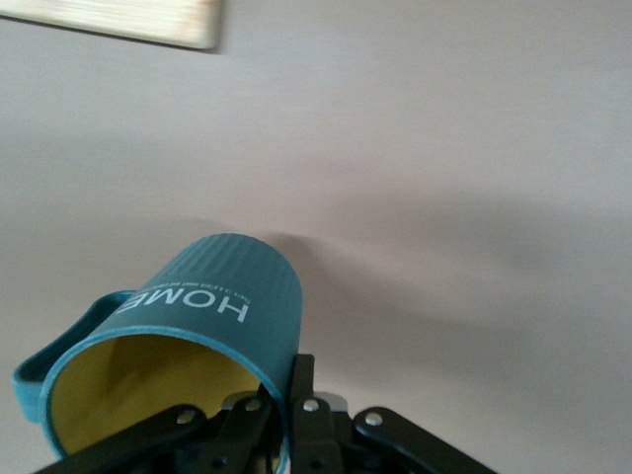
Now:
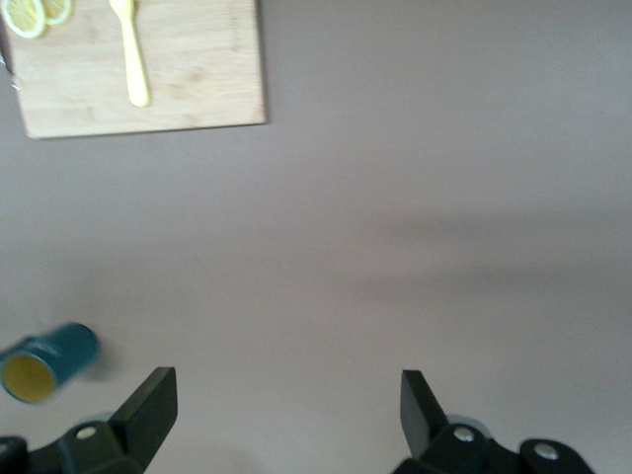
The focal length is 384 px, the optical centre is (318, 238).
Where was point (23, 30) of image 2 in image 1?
out of view
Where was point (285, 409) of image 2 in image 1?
out of view
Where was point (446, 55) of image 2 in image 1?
out of view
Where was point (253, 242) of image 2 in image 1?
[136, 285]
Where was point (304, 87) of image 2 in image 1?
out of view
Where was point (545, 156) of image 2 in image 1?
out of view
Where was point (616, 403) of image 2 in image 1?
out of view
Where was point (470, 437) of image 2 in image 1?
on the gripper
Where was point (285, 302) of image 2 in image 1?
hidden
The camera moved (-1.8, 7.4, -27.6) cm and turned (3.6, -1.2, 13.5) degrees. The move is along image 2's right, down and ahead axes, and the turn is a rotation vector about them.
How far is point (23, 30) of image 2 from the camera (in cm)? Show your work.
Same point in image 1: out of view, so can't triangulate
Estimated depth ≈ 49.7 cm
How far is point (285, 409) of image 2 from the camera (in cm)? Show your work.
Same point in image 1: out of view, so can't triangulate
Estimated depth ≈ 60.4 cm
